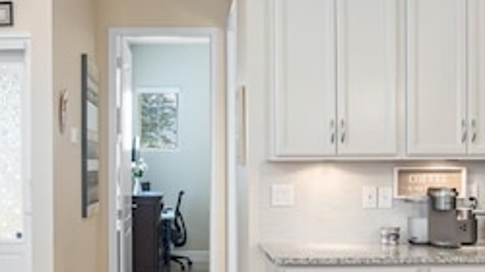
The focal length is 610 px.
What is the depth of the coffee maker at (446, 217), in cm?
313.5
